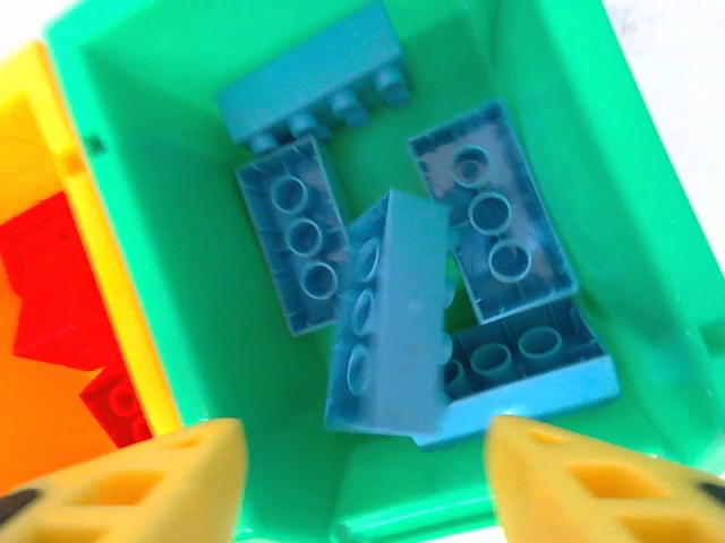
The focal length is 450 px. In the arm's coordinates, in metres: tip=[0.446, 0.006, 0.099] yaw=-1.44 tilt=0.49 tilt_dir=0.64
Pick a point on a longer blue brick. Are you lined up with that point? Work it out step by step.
Longer blue brick: pixel (389, 353)
Spot straight below the gripper: (383, 410)
Gap right in the picture ≈ 0.001 m
Gap up in the picture ≈ 0.013 m
Picture right, in the arm's axes = (cos(yaw), sin(yaw)) = (cos(-1.44), sin(-1.44)) = (0.130, -0.991)
Picture up, in the arm's axes = (-sin(yaw), cos(yaw)) = (0.991, 0.130)
Move = gap right × picture right + gap up × picture up = 0.001 × (0.130, -0.991) + 0.013 × (0.991, 0.130) = (0.013, 0.001) m
Target = tip + move = (0.446, 0.006) + (0.013, 0.001) = (0.459, 0.007) m
Length of the move = √(0.013² + 0.001²) = 0.013 m
Lined up (within 0.02 m)? 0.013 < 0.02, so yes
